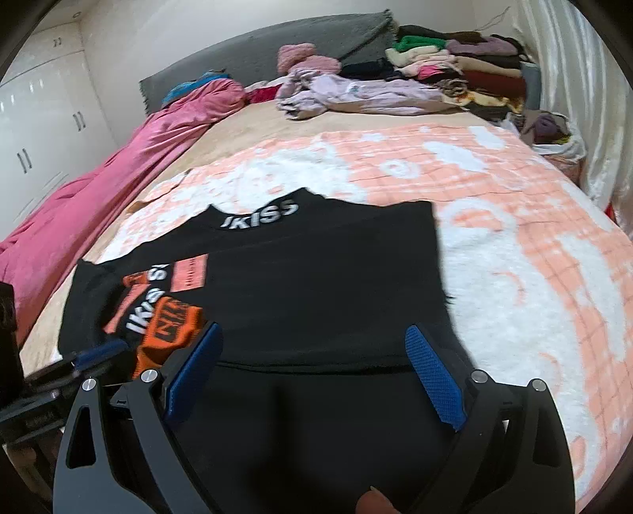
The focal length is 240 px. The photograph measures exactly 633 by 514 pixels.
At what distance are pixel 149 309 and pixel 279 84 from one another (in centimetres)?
158.3

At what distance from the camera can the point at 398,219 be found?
22.9 centimetres

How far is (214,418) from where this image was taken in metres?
0.133

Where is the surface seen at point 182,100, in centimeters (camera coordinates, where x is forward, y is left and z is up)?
(101.2, 76.3, 91.5)

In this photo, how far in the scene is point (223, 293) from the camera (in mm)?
212

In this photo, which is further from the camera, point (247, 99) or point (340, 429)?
point (247, 99)

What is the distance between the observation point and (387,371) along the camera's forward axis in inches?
5.49

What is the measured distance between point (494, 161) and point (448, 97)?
1.141 metres

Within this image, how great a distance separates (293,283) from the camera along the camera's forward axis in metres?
0.205

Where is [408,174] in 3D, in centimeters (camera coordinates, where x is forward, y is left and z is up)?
(32.0, -13.6, 12.4)

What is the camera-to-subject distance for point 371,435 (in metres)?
0.113

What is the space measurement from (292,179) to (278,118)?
557 mm

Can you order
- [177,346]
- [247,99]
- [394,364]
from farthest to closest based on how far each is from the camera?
[247,99]
[177,346]
[394,364]

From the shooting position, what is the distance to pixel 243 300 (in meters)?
0.202

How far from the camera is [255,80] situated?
141.3cm

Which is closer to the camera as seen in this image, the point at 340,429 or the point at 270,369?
the point at 340,429

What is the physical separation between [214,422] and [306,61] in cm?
176.4

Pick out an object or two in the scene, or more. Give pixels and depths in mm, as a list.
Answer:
- black sweatshirt (317, 277): 204 mm
- peach-and-white blanket (514, 277): 167 mm
- pink duvet (119, 178): 526 mm
- cuff (166, 336): 169 mm
- lilac garment (356, 95): 670 mm
